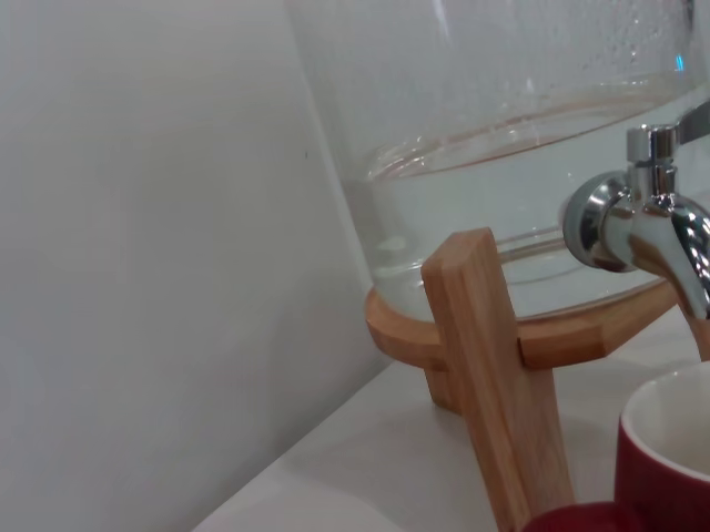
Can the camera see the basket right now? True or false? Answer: false
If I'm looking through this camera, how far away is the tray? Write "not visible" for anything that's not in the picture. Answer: not visible
